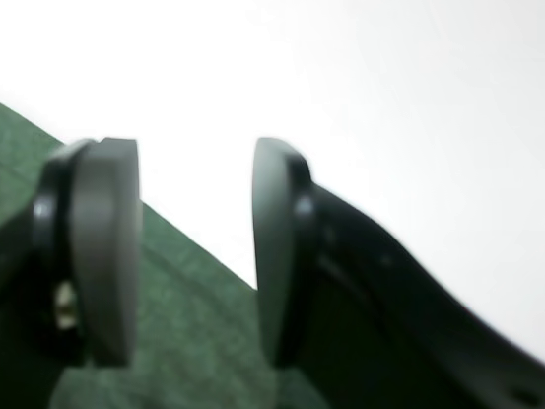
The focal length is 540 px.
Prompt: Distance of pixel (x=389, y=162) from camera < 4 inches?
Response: No

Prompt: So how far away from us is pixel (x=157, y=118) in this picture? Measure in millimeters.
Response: 286 millimeters

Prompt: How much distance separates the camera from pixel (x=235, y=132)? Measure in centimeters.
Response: 27.7 centimeters

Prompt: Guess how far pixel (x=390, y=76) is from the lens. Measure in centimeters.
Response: 27.5 centimeters

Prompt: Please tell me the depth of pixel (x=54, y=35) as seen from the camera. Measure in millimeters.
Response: 315 millimeters

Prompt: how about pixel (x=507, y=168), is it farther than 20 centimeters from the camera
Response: Yes

